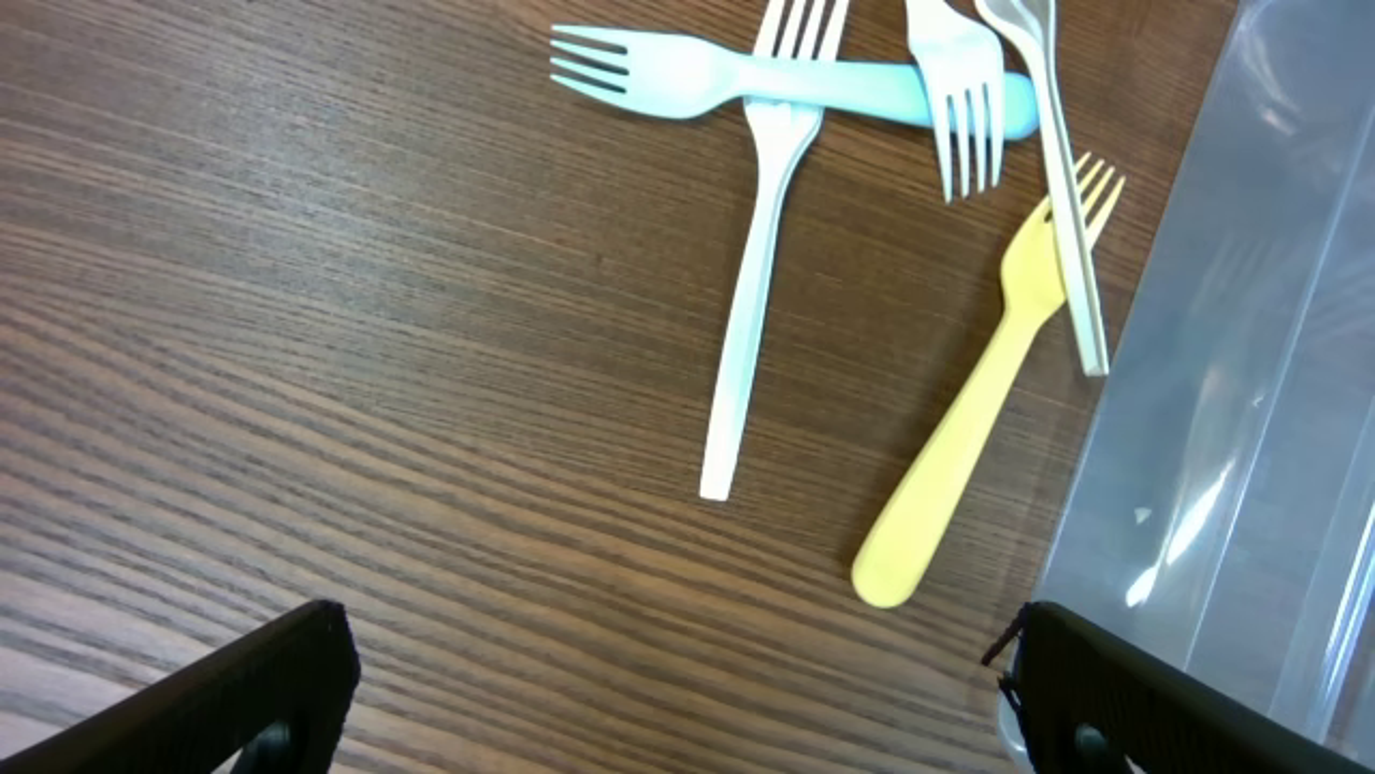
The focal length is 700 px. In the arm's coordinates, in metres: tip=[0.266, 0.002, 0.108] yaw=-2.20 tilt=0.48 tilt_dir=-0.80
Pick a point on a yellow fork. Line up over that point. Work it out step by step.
Yellow fork: pixel (978, 420)
Spot straight below the gripper: (648, 503)
Error right in the picture ~ 0.104 m
Error up in the picture ~ 0.027 m
Picture right, in the arm's axes = (cos(yaw), sin(yaw)) = (cos(-2.20), sin(-2.20)) = (-0.589, -0.808)
Picture up, in the arm's axes = (-sin(yaw), cos(yaw)) = (0.808, -0.589)
Move = error right * picture right + error up * picture up = 0.104 * (-0.589, -0.808) + 0.027 * (0.808, -0.589) = (-0.039, -0.100) m
Target = tip + move = (0.266, 0.002) + (-0.039, -0.100) = (0.227, -0.098) m
Distance to move = sqrt((-0.039)**2 + (-0.100)**2) = 0.107 m
Lined up to begin with (within 0.02 m)? 0.107 >= 0.02, so no
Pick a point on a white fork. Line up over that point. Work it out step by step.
White fork: pixel (753, 280)
Spot straight below the gripper: (648, 503)
Error right in the picture ~ 0.031 m
Error up in the picture ~ 0.070 m
Picture right, in the arm's axes = (cos(yaw), sin(yaw)) = (cos(-2.20), sin(-2.20)) = (-0.589, -0.808)
Picture up, in the arm's axes = (-sin(yaw), cos(yaw)) = (0.808, -0.589)
Move = error right * picture right + error up * picture up = 0.031 * (-0.589, -0.808) + 0.070 * (0.808, -0.589) = (0.038, -0.066) m
Target = tip + move = (0.266, 0.002) + (0.038, -0.066) = (0.304, -0.064) m
Distance to move = sqrt(0.038**2 + (-0.066)**2) = 0.076 m
Lined up to begin with (within 0.02 m)? 0.076 >= 0.02, so no
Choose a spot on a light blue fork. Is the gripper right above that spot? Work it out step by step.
Light blue fork: pixel (795, 82)
Spot straight below the gripper: (648, 503)
Error right in the picture ~ 0.042 m
Error up in the picture ~ 0.129 m
Picture right, in the arm's axes = (cos(yaw), sin(yaw)) = (cos(-2.20), sin(-2.20)) = (-0.589, -0.808)
Picture up, in the arm's axes = (-sin(yaw), cos(yaw)) = (0.808, -0.589)
Move = error right * picture right + error up * picture up = 0.042 * (-0.589, -0.808) + 0.129 * (0.808, -0.589) = (0.079, -0.110) m
Target = tip + move = (0.266, 0.002) + (0.079, -0.110) = (0.345, -0.108) m
Distance to move = sqrt(0.079**2 + (-0.110)**2) = 0.135 m
Lined up (within 0.02 m)? 0.135 >= 0.02, so no
